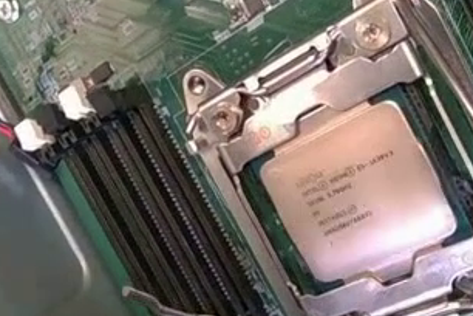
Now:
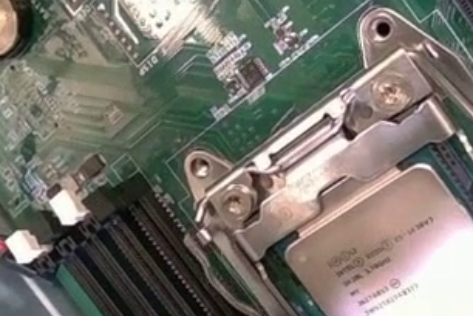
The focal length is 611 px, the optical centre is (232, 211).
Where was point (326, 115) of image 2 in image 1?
[313, 47]
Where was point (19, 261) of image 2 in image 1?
[24, 148]
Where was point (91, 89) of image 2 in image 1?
[110, 0]
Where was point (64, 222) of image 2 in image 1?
[68, 115]
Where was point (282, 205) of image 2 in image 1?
[263, 124]
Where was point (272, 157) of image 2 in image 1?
[261, 80]
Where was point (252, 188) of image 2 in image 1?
[239, 107]
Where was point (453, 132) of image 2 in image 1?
[420, 75]
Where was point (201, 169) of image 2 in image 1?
[198, 87]
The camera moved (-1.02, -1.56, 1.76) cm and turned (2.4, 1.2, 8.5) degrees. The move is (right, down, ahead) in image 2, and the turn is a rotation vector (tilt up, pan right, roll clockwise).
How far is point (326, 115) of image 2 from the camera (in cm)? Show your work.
Same point in image 1: (313, 47)
Lens distortion: small
Without the rotation = (313, 47) rotated by (-2.4, -1.2, -8.5) degrees = (276, 65)
Parallax in x = 276 - 326 = -50 px
Pixels from centre = 276 - 232 = 44 px
Depth = (focal length * move right - pixels from centre * move ahead) / parallax = (611 * (-1.02) - 44 * 1.76) / (-50) = (-623.22 - 77.44) / (-50) = -700.66 / (-50) = 14.0 cm
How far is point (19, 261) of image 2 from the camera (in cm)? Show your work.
Same point in image 1: (24, 148)
Lens distortion: small
Without the rotation = (24, 148) rotated by (-2.4, -1.2, -8.5) degrees = (5, 206)
Parallax in y = 206 - 261 = -55 px
Pixels from centre = 206 - 211 = -5 px
Depth = (focal length * move down - pixels from centre * move ahead) / parallax = (611 * (-1.56) - (-5) * 1.76) / (-55) = (-953.16 - (-8.8)) / (-55) = -944.36 / (-55) = 17.2 cm
